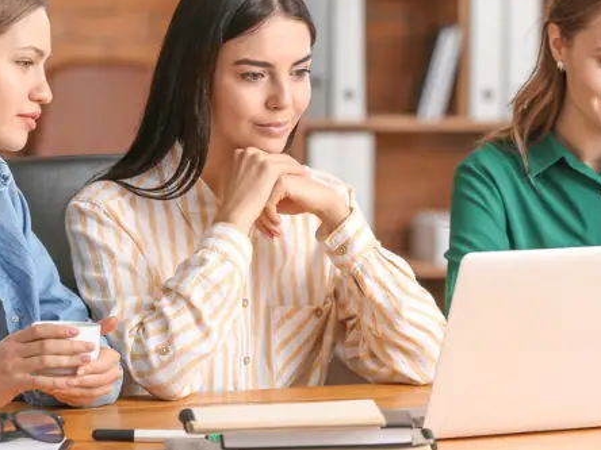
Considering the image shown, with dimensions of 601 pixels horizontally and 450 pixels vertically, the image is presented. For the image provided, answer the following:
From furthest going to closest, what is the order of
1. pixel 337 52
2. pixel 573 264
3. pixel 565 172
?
pixel 337 52
pixel 565 172
pixel 573 264

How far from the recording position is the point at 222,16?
146 inches

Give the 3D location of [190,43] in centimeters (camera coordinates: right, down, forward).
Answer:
(-15, -25, 374)

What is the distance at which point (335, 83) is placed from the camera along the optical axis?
7.89 meters

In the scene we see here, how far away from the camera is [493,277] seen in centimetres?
288

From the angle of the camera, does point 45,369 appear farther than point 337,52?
No

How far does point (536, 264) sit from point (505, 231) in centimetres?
135

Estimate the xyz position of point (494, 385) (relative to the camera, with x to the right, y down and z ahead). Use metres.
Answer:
(0.22, 0.18, 2.99)

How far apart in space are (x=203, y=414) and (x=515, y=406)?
43 cm

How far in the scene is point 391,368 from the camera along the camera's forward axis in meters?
3.64

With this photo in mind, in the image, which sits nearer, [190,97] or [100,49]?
[190,97]

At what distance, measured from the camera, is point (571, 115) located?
14.0ft

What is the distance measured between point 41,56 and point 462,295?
85cm

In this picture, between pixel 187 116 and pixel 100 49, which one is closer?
pixel 187 116

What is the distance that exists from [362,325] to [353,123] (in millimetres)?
4236

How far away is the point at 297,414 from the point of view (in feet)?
9.02

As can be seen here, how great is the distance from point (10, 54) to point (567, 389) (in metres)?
0.86

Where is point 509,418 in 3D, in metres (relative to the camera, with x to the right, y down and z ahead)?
(0.24, 0.22, 3.04)

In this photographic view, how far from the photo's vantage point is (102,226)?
3.64 m

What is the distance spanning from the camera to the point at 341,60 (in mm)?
7875

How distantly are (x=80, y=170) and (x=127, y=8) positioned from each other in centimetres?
401

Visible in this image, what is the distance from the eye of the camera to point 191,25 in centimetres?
374

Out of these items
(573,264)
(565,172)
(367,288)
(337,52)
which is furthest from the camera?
(337,52)
